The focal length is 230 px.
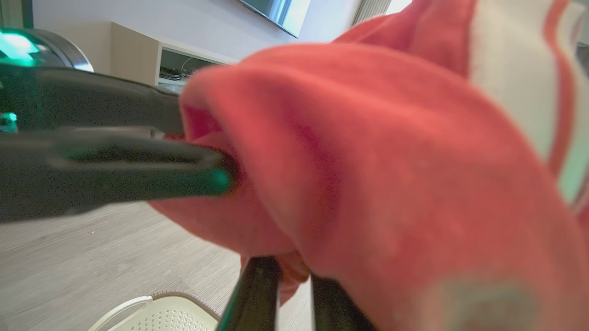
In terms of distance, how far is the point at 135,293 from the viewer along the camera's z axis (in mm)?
548

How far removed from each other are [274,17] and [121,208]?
1866 mm

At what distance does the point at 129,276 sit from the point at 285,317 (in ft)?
1.399

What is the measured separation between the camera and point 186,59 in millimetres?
1340

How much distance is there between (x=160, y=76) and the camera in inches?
45.61

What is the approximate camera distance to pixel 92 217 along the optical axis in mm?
695

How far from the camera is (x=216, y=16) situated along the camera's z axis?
156.4 cm

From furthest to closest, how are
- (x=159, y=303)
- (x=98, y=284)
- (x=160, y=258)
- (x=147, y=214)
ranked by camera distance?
(x=147, y=214), (x=160, y=258), (x=98, y=284), (x=159, y=303)

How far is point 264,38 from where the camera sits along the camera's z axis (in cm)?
205.2

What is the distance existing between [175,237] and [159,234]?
47 mm

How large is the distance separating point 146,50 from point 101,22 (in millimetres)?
294

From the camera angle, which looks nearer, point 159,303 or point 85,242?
point 159,303

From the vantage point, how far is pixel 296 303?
68.0 centimetres

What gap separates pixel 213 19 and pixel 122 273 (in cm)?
162.6

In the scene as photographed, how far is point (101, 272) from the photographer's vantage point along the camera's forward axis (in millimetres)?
562

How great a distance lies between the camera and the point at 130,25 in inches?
46.39

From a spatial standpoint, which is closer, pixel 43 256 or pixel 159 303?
pixel 159 303

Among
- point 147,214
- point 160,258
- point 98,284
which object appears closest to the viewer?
point 98,284

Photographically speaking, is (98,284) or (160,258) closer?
(98,284)

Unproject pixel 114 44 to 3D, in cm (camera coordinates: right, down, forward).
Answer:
(-92.5, -63.3, 114.7)

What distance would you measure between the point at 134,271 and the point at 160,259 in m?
0.070

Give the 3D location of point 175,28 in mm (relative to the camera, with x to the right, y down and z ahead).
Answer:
(-727, -848, 1375)

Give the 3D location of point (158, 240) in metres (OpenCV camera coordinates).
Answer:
(-0.420, 0.232, 0.707)
